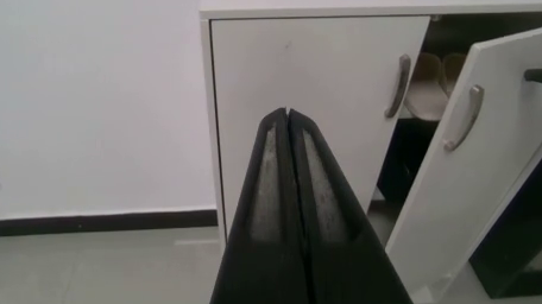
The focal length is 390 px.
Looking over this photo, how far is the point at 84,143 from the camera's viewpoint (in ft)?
2.788

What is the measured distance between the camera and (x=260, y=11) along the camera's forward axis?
1.297 feet

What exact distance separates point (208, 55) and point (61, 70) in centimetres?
45.3

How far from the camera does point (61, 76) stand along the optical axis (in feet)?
2.387

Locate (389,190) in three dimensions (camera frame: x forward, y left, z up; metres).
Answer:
(0.774, -0.230, -0.076)

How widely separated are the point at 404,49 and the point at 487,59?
89 millimetres

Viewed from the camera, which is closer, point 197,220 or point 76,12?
point 76,12

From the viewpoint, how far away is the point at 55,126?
809 millimetres

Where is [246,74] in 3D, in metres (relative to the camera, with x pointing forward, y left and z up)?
(0.445, 0.029, 0.090)

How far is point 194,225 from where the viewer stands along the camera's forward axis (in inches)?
42.68

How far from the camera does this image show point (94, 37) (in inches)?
26.86

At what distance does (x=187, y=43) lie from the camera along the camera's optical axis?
2.325ft

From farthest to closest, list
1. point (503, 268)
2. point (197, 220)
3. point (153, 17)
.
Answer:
point (197, 220), point (503, 268), point (153, 17)

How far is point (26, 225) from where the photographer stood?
1.013 meters

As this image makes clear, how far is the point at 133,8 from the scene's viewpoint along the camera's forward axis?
65.4 centimetres

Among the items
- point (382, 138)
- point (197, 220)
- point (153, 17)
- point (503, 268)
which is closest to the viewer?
point (382, 138)

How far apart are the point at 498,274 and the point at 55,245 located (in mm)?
1115

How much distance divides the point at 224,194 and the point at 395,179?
37.5cm

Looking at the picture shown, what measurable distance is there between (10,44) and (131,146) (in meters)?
0.311

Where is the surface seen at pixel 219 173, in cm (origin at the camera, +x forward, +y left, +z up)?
(55.4, 7.5, -3.1)

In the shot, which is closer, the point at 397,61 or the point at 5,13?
the point at 397,61

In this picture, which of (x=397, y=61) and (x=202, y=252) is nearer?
(x=397, y=61)

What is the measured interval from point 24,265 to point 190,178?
50.2cm
